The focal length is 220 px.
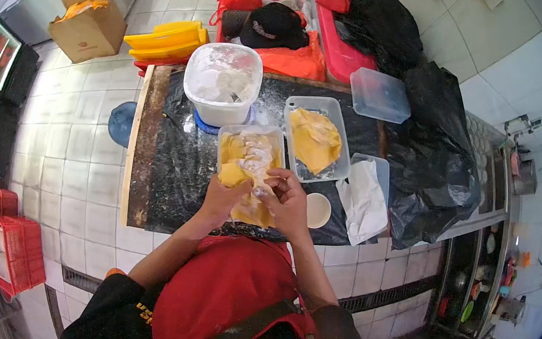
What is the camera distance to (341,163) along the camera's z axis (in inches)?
24.74

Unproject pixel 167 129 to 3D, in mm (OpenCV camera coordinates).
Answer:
(-295, -113, 577)

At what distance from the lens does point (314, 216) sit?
0.601m

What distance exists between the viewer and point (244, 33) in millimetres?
796

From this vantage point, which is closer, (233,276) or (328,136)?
(233,276)

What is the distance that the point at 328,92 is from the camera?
69.2cm

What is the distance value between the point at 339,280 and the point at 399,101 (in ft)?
4.501

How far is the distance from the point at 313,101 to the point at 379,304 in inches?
71.67

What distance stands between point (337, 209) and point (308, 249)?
10.83 inches

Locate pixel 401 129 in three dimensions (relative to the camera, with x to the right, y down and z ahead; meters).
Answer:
(0.467, -0.137, 0.684)

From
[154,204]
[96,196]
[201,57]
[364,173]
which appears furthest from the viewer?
[96,196]

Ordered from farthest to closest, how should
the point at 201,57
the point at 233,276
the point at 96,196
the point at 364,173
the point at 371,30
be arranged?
the point at 96,196 > the point at 371,30 > the point at 364,173 > the point at 201,57 > the point at 233,276

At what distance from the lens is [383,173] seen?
0.683 meters

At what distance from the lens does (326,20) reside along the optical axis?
0.737 metres

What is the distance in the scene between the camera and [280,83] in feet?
2.183

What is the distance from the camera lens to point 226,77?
0.551 metres

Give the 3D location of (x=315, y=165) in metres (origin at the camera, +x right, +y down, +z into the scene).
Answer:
(0.128, -0.011, 0.632)

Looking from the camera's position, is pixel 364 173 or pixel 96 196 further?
pixel 96 196

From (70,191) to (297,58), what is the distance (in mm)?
1798

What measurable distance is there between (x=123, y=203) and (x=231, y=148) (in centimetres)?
35.1

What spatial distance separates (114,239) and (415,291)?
2.735 metres

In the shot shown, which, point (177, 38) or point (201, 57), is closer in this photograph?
point (201, 57)

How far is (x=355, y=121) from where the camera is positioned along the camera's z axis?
0.702 m
